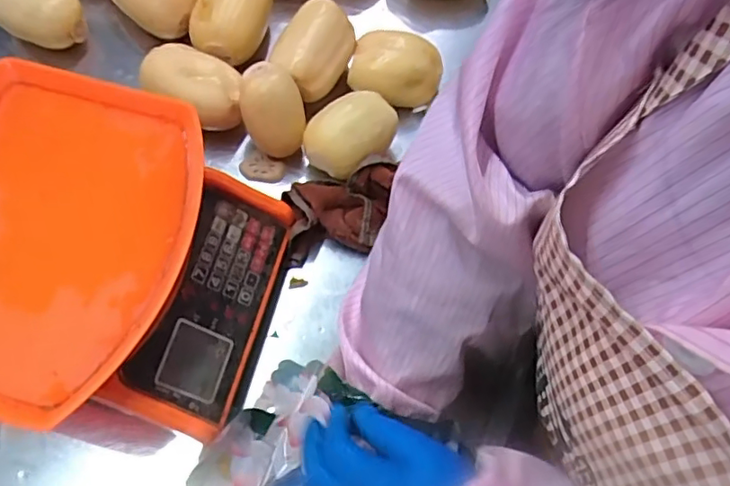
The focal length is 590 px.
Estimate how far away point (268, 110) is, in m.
0.574
